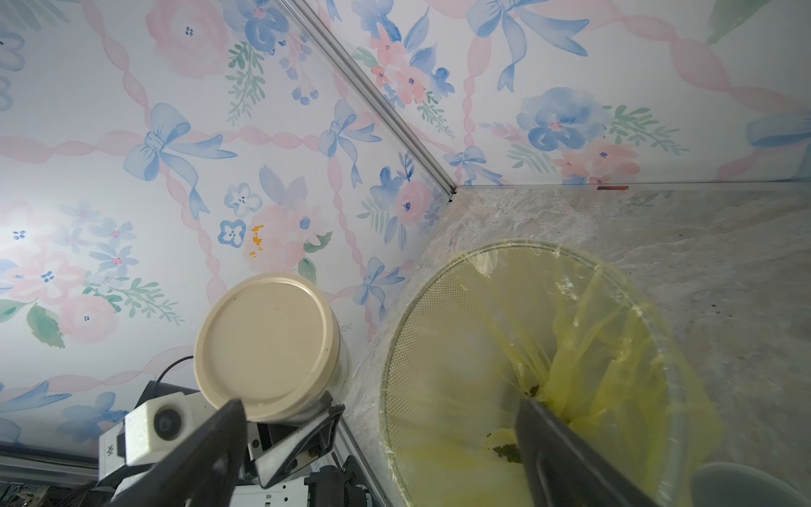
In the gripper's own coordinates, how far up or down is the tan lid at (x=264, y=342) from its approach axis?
2.8cm down.
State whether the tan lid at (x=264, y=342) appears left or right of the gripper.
Left.
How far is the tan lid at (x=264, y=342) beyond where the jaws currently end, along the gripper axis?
~6.2cm.
